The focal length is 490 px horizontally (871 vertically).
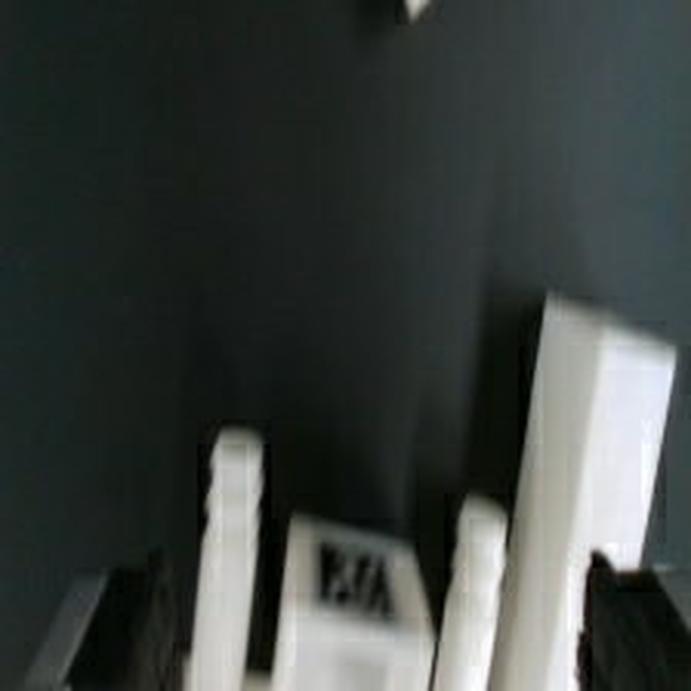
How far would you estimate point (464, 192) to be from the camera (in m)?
0.143

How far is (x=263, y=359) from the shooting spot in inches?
5.64

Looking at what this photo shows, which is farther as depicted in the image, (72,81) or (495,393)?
(495,393)

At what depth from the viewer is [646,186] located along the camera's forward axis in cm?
14.7

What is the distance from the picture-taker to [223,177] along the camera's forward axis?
0.137 m

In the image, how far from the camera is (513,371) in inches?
5.92

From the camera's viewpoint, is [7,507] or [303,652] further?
[7,507]

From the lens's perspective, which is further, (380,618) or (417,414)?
(417,414)

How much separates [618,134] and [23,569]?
0.191 m

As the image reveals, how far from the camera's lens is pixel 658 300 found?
0.152 m

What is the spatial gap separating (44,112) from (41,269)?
0.024 metres

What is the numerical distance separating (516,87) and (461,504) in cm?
7.2

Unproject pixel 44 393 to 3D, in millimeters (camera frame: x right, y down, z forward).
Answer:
(-87, 9, 139)

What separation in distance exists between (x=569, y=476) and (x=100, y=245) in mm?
132

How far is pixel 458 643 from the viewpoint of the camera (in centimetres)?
13.9

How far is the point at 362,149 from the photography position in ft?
0.456

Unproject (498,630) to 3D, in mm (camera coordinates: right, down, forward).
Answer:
(48, 53, 157)

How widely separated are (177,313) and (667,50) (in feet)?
0.490

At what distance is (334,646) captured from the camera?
122mm

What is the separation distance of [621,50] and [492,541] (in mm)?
88

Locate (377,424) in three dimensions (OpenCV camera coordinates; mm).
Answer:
(8, 14, 149)
